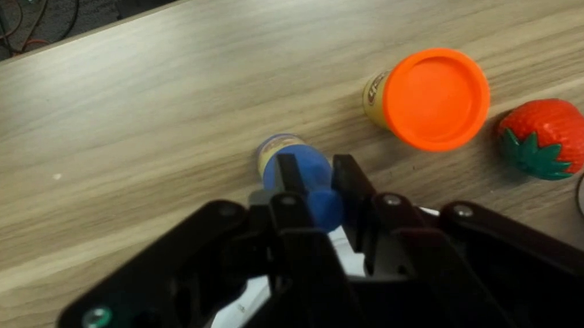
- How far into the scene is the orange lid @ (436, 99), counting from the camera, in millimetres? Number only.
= 209
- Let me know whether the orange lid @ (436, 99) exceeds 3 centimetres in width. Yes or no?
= yes
